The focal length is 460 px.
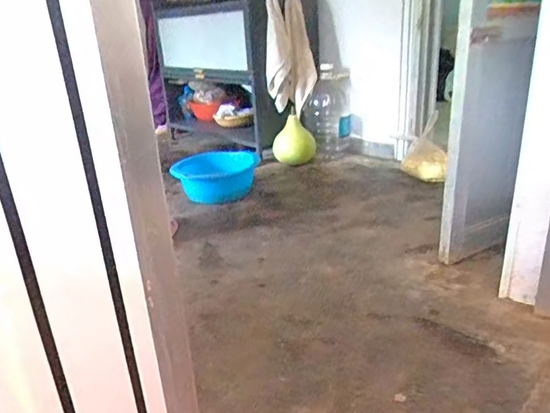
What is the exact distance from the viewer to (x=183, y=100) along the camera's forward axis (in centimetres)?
235.2

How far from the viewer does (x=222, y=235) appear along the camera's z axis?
138.5 centimetres

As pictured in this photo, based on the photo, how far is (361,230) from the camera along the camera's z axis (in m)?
1.393

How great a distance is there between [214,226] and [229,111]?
837 mm

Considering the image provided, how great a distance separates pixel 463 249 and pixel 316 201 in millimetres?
613

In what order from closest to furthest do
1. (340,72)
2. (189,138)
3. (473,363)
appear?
(473,363)
(340,72)
(189,138)

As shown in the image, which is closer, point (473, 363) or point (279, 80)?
point (473, 363)

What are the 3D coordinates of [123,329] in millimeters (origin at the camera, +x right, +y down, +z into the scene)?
(-79, 64, 242)

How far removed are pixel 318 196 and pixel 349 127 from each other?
36.4 centimetres

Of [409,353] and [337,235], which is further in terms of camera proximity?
[337,235]

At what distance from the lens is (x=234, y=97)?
2097 millimetres

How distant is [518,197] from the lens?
103.4cm

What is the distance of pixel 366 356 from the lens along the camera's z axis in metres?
0.891

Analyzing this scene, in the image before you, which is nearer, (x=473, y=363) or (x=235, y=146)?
(x=473, y=363)

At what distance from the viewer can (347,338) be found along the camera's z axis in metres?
0.946

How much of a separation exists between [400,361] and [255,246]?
1.795 feet

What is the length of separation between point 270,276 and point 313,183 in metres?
0.674

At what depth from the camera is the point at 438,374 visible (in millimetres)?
837

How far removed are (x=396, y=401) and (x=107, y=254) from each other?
2.309 feet

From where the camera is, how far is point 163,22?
2221 millimetres

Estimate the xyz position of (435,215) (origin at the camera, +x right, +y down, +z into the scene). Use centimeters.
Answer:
(47.4, 2.8, 137.2)

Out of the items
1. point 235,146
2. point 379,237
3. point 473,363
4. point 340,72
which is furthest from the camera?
point 235,146

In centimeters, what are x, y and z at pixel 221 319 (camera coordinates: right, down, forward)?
(-12.3, 25.8, 106.0)
